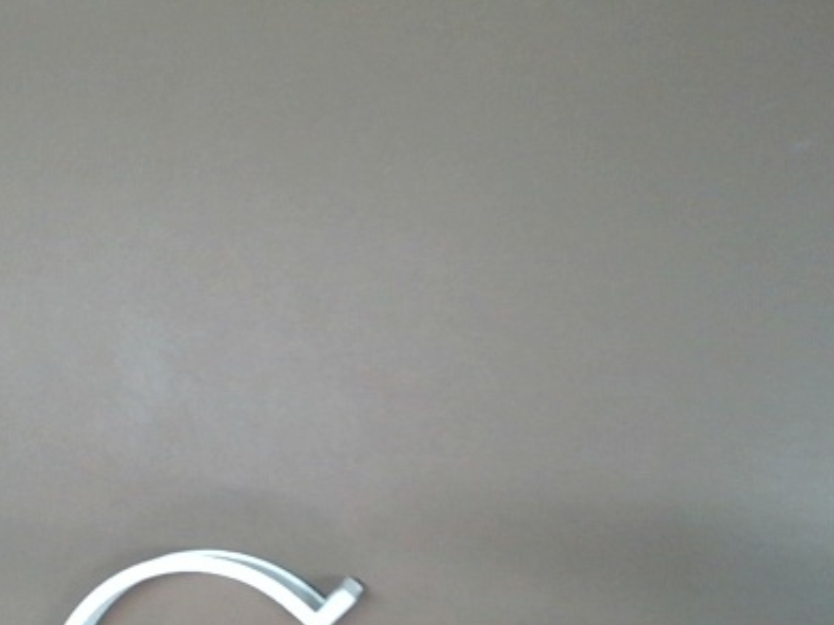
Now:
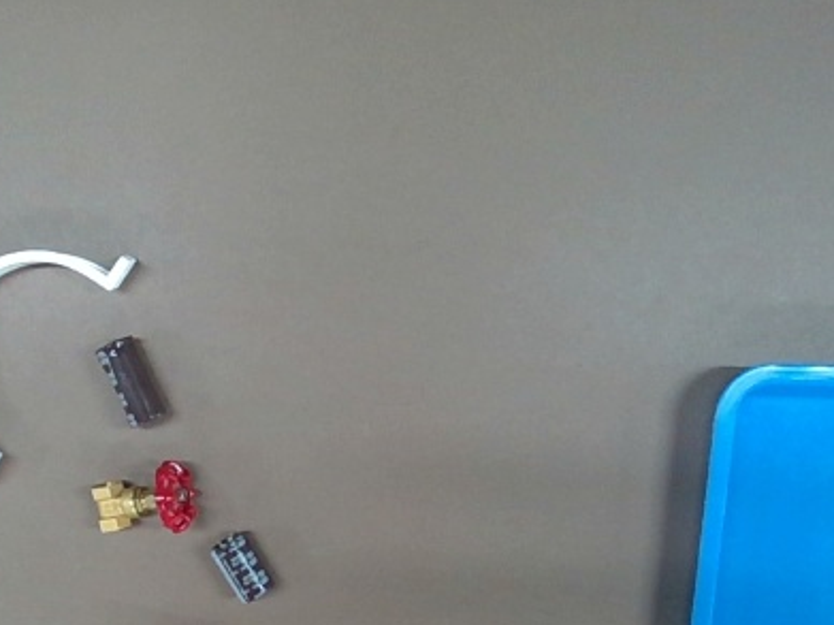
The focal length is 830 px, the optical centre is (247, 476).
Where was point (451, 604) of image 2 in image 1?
out of view
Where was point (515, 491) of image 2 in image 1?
out of view
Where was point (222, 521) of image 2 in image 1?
out of view
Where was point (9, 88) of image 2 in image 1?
[215, 316]
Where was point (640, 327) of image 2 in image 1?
out of view
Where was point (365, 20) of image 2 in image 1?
[784, 275]
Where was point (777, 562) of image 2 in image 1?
out of view
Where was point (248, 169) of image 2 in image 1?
[556, 477]
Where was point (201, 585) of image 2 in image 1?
out of view
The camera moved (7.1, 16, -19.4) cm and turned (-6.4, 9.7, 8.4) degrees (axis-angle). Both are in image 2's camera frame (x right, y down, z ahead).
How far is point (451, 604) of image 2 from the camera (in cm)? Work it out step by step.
Same point in image 1: out of view, so can't triangulate
Depth ≈ 63.2 cm
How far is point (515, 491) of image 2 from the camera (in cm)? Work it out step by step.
Same point in image 1: out of view, so can't triangulate
Depth ≈ 61.8 cm
